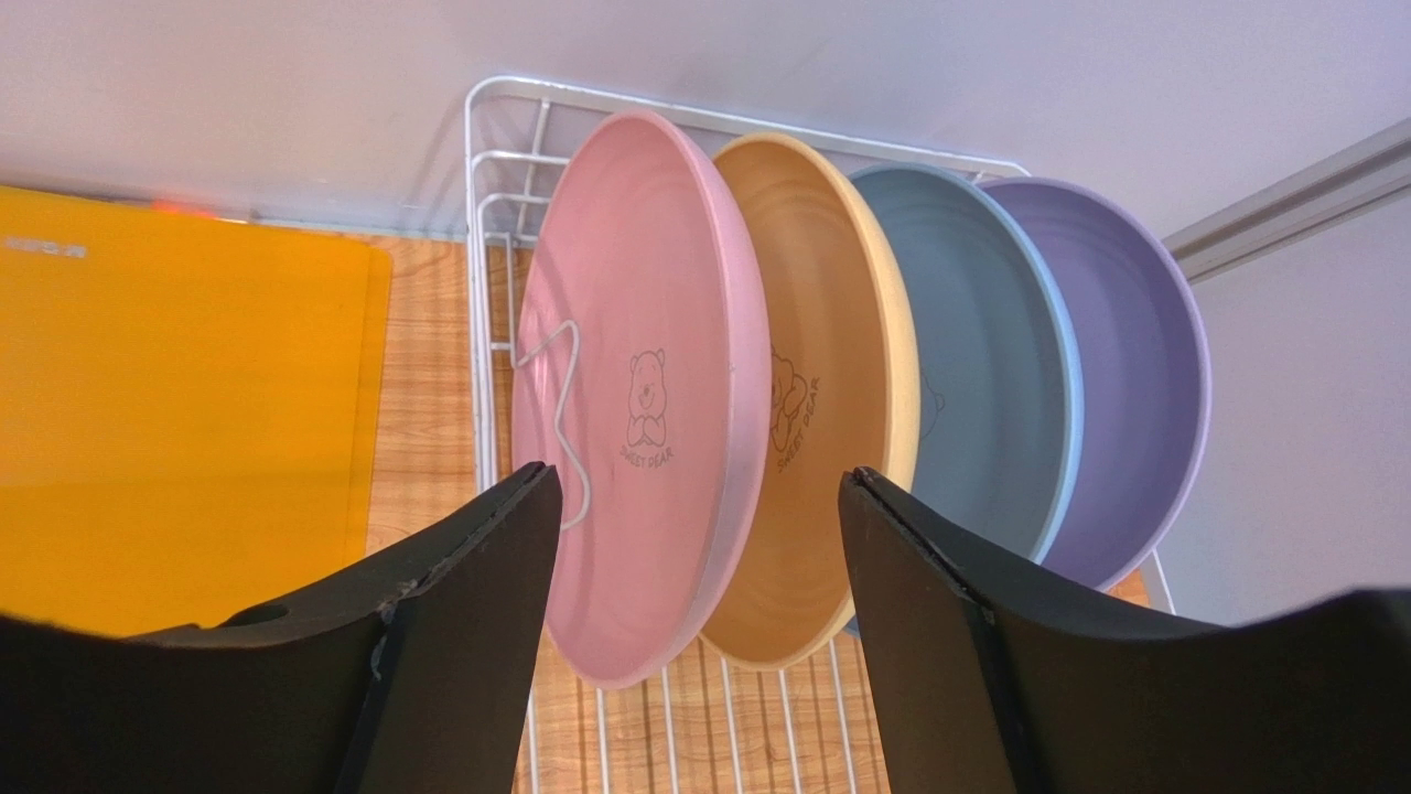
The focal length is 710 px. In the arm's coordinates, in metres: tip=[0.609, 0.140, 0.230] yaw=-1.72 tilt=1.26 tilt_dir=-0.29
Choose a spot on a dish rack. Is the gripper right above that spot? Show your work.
Dish rack: at (531, 117)
Where the gripper would land: (531, 571)
Offset right in the picture ≈ -0.027 m
Offset up in the picture ≈ 0.179 m
Picture right, in the arm's axes = (cos(yaw), sin(yaw)) = (cos(-1.72), sin(-1.72)) = (-0.149, -0.989)
Picture up, in the arm's axes = (-sin(yaw), cos(yaw)) = (0.989, -0.149)
Move = offset right × picture right + offset up × picture up = -0.027 × (-0.149, -0.989) + 0.179 × (0.989, -0.149) = (0.181, 0.000) m
Target = tip + move = (0.609, 0.140) + (0.181, 0.000) = (0.790, 0.140) m
Length of the move = √(0.181² + 0.000²) = 0.181 m
Lined up (within 0.02 m)? 0.181 ≥ 0.02, so no
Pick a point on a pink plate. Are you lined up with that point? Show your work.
Pink plate: at (644, 271)
Where the gripper would land: (531, 571)
Offset right in the picture ≈ 0.008 m
Offset up in the picture ≈ 0.085 m
Picture right, in the arm's axes = (cos(yaw), sin(yaw)) = (cos(-1.72), sin(-1.72)) = (-0.149, -0.989)
Picture up, in the arm's axes = (-sin(yaw), cos(yaw)) = (0.989, -0.149)
Move = offset right × picture right + offset up × picture up = 0.008 × (-0.149, -0.989) + 0.085 × (0.989, -0.149) = (0.083, -0.021) m
Target = tip + move = (0.609, 0.140) + (0.083, -0.021) = (0.692, 0.119) m
Length of the move = √(0.083² + (-0.021)²) = 0.086 m
Lined up (within 0.02 m)? 0.086 ≥ 0.02, so no
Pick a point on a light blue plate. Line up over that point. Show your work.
Light blue plate: at (997, 343)
Where the gripper would land: (531, 571)
Offset right in the picture ≈ 0.141 m
Offset up in the picture ≈ 0.073 m
Picture right, in the arm's axes = (cos(yaw), sin(yaw)) = (cos(-1.72), sin(-1.72)) = (-0.149, -0.989)
Picture up, in the arm's axes = (-sin(yaw), cos(yaw)) = (0.989, -0.149)
Move = offset right × picture right + offset up × picture up = 0.141 × (-0.149, -0.989) + 0.073 × (0.989, -0.149) = (0.051, -0.150) m
Target = tip + move = (0.609, 0.140) + (0.051, -0.150) = (0.660, -0.010) m
Length of the move = √(0.051² + (-0.150)²) = 0.158 m
Lined up before moving (within 0.02 m)? 0.158 ≥ 0.02, so no
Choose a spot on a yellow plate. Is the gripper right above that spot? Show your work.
Yellow plate: at (820, 400)
Where the gripper would land: (531, 571)
Offset right in the picture ≈ 0.065 m
Offset up in the picture ≈ 0.041 m
Picture right, in the arm's axes = (cos(yaw), sin(yaw)) = (cos(-1.72), sin(-1.72)) = (-0.149, -0.989)
Picture up, in the arm's axes = (-sin(yaw), cos(yaw)) = (0.989, -0.149)
Move = offset right × picture right + offset up × picture up = 0.065 × (-0.149, -0.989) + 0.041 × (0.989, -0.149) = (0.031, -0.070) m
Target = tip + move = (0.609, 0.140) + (0.031, -0.070) = (0.640, 0.070) m
Length of the move = √(0.031² + (-0.070)²) = 0.077 m
Lined up (within 0.02 m)? 0.077 ≥ 0.02, so no
